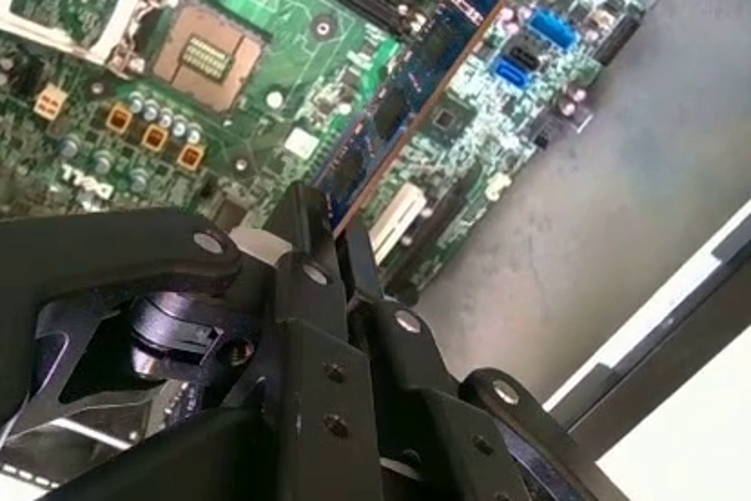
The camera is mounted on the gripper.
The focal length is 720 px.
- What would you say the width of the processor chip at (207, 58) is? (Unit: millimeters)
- 38 mm
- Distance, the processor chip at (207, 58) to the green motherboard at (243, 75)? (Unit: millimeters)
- 18 mm
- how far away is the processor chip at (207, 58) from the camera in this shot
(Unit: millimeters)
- 323 mm
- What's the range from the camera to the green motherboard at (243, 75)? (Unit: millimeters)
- 324 mm
